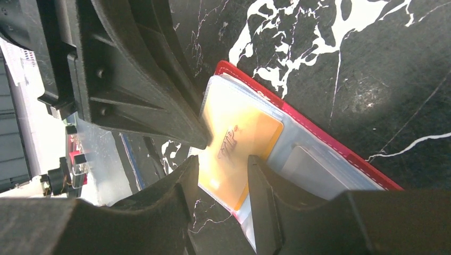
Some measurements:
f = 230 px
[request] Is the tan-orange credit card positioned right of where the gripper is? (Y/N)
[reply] Y.
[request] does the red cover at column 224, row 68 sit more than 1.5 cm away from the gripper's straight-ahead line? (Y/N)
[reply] Y.
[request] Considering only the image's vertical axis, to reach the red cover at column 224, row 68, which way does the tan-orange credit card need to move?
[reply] up
